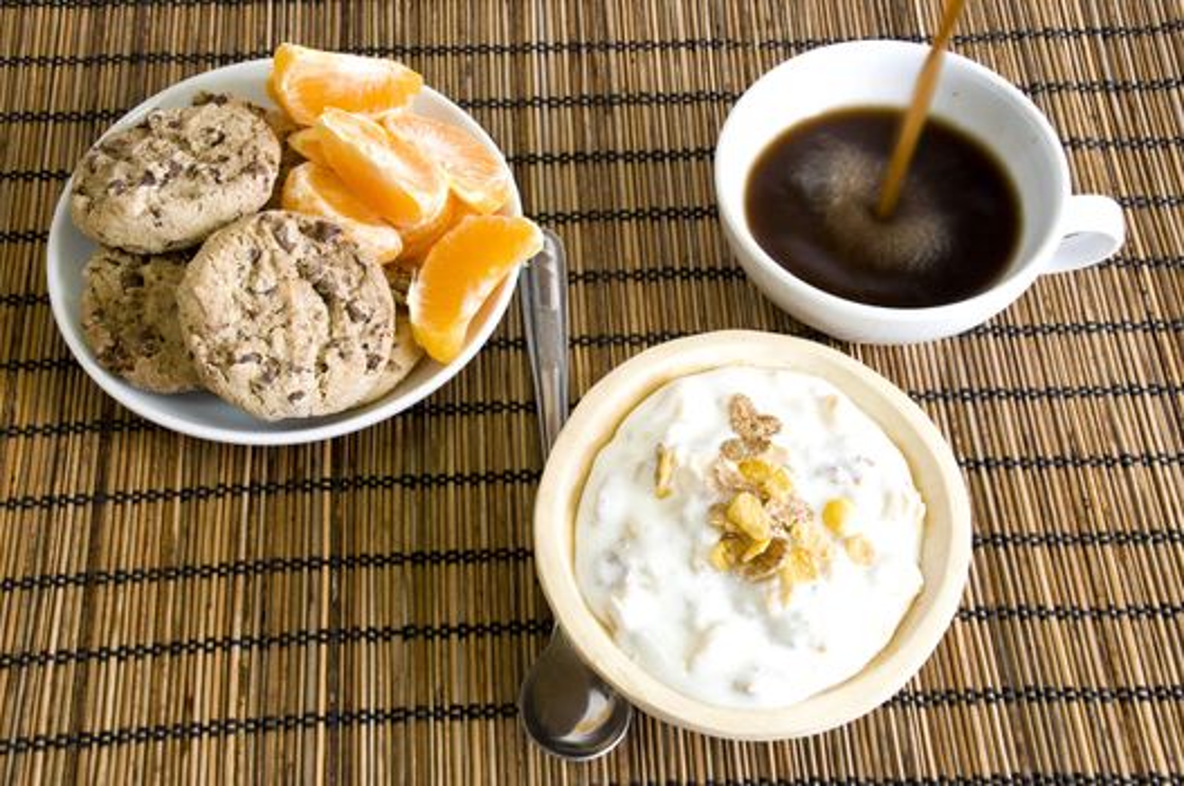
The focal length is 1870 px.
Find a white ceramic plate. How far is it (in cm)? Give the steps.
Pixel: (210, 407)
Edge pixels: (52, 281), (497, 322)
Span in the image = √((497 - 52)² + (322 - 281)²) = 447 px
Real span ≈ 14.5 cm
Distance = focal length · real span / span in the image = 1870 · 14.5 / 447 = 60.7 cm
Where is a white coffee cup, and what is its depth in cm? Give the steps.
Pixel: (962, 108)
Edge pixels: (720, 135), (1124, 230)
Span in the image = √((1124 - 720)² + (230 - 135)²) = 415 px
Real span ≈ 13.9 cm
Distance = focal length · real span / span in the image = 1870 · 13.9 / 415 = 62.6 cm
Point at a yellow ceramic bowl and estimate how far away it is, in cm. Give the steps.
Pixel: (877, 407)
Edge pixels: (544, 479), (962, 578)
Span in the image = √((962 - 544)² + (578 - 479)²) = 430 px
Real span ≈ 13.0 cm
Distance = focal length · real span / span in the image = 1870 · 13.0 / 430 = 56.5 cm
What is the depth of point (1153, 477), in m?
0.634
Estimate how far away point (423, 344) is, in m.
0.605
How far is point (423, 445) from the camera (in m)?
0.634
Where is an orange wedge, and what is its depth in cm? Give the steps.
Pixel: (338, 84)
Edge pixels: (268, 79), (421, 86)
Span in the image = √((421 - 268)² + (86 - 79)²) = 153 px
Real span ≈ 5.1 cm
Distance = focal length · real span / span in the image = 1870 · 5.1 / 153 = 62.3 cm
